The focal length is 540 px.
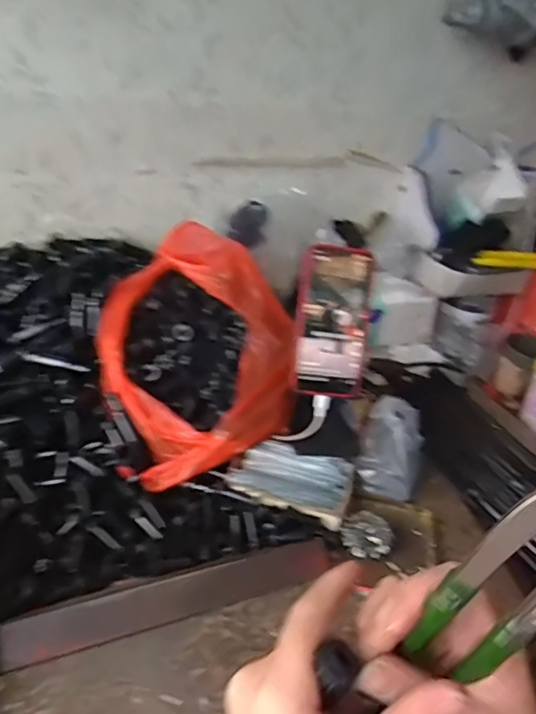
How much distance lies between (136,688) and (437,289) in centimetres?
73.0

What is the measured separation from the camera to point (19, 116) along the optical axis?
2.343ft

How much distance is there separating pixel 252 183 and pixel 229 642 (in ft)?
2.18

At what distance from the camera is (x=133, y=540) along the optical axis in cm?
51.8

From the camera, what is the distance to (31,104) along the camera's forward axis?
0.71 meters

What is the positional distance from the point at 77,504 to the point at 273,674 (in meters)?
0.36

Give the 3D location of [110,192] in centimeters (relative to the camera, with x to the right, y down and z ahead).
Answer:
(-23.0, -24.1, 80.2)

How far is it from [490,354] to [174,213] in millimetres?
552

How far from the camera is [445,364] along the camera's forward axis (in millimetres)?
855

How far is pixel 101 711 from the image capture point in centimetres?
41.0

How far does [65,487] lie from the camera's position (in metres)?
0.52

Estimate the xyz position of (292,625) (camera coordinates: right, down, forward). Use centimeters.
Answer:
(1.1, 11.9, 23.5)

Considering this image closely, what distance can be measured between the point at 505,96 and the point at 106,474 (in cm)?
92.5

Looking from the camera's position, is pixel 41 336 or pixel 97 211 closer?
pixel 41 336

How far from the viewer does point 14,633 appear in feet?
1.40

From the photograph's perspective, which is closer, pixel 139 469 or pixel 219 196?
pixel 139 469

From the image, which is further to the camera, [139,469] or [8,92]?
[8,92]

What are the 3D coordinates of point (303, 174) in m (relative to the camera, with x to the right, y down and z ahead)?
(0.059, -0.302, 0.895)

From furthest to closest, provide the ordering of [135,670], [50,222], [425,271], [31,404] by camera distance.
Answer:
1. [425,271]
2. [50,222]
3. [31,404]
4. [135,670]

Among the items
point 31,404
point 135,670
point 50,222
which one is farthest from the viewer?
point 50,222

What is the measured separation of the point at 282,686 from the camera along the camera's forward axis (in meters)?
0.22

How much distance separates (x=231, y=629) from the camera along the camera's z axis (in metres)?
0.47

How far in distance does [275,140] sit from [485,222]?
15.71 inches
